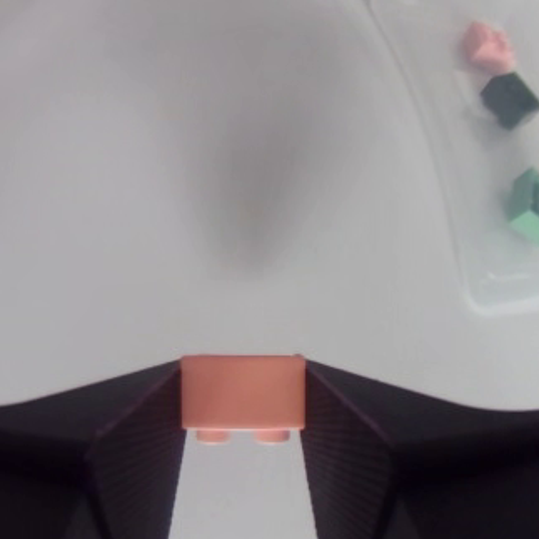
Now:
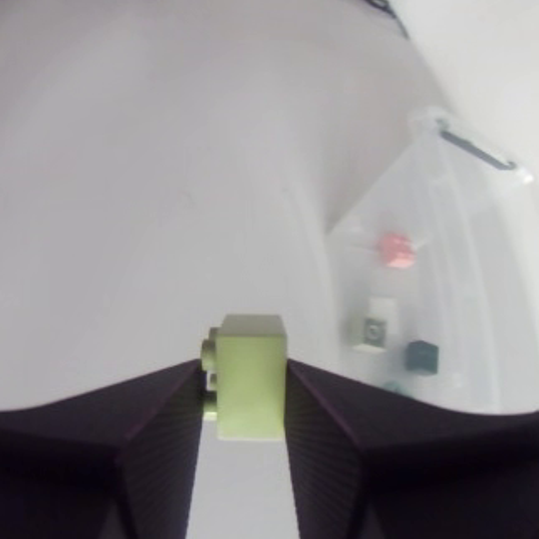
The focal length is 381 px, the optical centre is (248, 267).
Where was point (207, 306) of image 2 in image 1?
[189, 78]
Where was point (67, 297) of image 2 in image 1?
[1, 113]
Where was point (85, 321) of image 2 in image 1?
[17, 131]
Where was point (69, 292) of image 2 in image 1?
[4, 107]
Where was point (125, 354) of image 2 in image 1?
[62, 157]
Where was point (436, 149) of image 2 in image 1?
out of view
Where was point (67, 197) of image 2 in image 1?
[19, 27]
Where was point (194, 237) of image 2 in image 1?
[170, 16]
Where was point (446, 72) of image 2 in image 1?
out of view
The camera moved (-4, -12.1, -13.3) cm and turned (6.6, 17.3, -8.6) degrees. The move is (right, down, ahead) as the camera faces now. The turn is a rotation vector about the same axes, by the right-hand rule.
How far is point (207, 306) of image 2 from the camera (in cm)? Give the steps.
In image 1: (189, 78)
Lens distortion: too large to triangulate
Estimated depth ≈ 31.4 cm
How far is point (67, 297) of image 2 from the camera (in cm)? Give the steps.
In image 1: (1, 113)
Lens distortion: too large to triangulate
Estimated depth ≈ 27.1 cm
